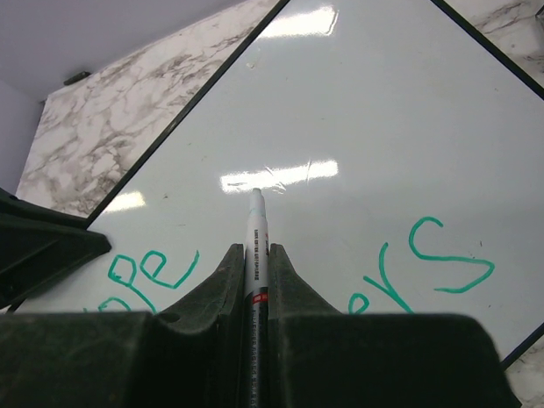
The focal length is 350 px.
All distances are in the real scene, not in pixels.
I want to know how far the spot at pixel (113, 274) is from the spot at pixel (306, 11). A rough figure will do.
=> The 3D distance between the spot at pixel (113, 274) and the spot at pixel (306, 11) comes to 26cm.
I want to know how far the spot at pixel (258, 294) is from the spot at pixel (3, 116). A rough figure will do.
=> The 3D distance between the spot at pixel (258, 294) and the spot at pixel (3, 116) comes to 92cm.
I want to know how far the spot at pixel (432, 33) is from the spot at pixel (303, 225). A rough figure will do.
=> The 3D distance between the spot at pixel (432, 33) and the spot at pixel (303, 225) comes to 18cm.
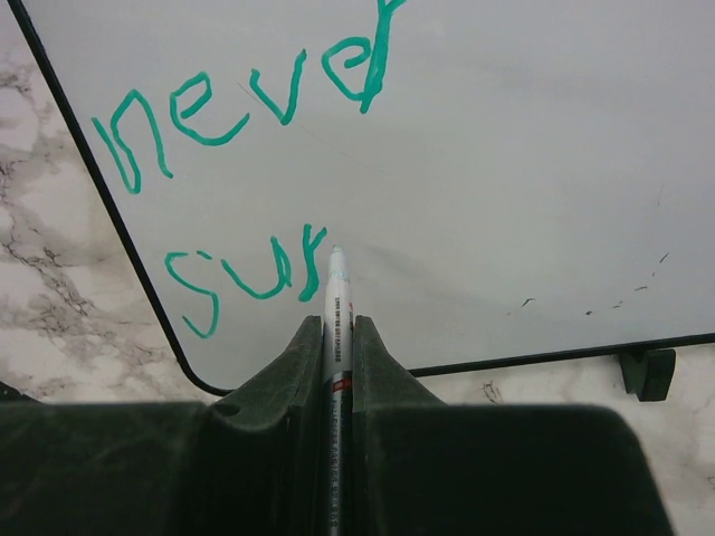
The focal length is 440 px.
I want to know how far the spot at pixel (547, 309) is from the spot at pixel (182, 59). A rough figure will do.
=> The 3D distance between the spot at pixel (547, 309) and the spot at pixel (182, 59) comes to 21cm.
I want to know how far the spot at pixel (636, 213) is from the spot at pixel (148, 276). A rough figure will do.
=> The 3D distance between the spot at pixel (636, 213) and the spot at pixel (148, 276) comes to 24cm.
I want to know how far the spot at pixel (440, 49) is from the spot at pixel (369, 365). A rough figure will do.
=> The 3D distance between the spot at pixel (440, 49) and the spot at pixel (369, 365) comes to 14cm.
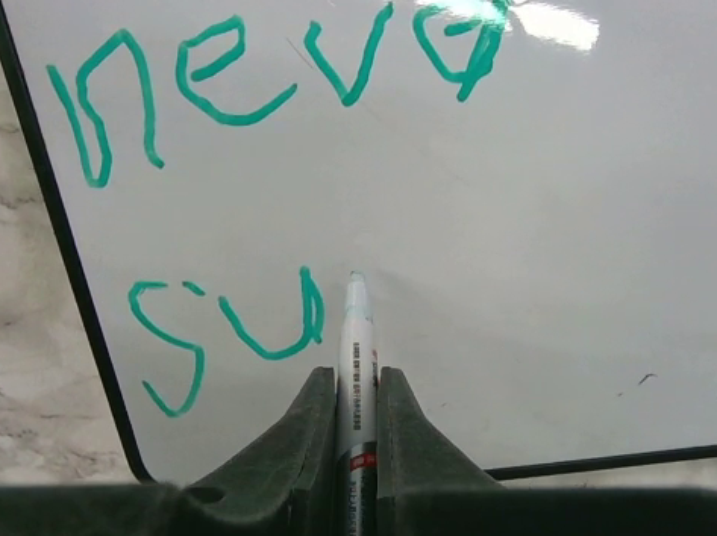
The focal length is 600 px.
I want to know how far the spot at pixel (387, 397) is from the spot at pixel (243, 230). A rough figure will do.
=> The 3D distance between the spot at pixel (387, 397) and the spot at pixel (243, 230) comes to 10cm.
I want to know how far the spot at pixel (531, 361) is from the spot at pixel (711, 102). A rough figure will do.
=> The 3D distance between the spot at pixel (531, 361) and the spot at pixel (711, 102) comes to 10cm.
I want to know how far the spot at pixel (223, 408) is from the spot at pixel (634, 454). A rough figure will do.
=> The 3D distance between the spot at pixel (223, 408) and the spot at pixel (634, 454) comes to 16cm.
